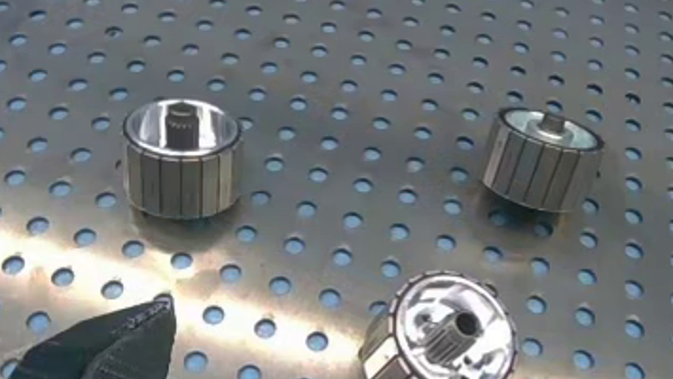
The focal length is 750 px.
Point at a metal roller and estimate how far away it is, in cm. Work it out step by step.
Position in the image: (543, 160)
Opposite edges: (487, 145), (595, 176)
Size in pixels = √((595 - 487)² + (176 - 145)²) = 112 px
Actual size ≈ 3.7 cm
Distance = focal length × actual size / size in pixels = 750 × 3.7 / 112 = 24.8 cm
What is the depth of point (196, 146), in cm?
23.0
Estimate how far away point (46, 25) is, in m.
0.291
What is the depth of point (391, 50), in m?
0.310
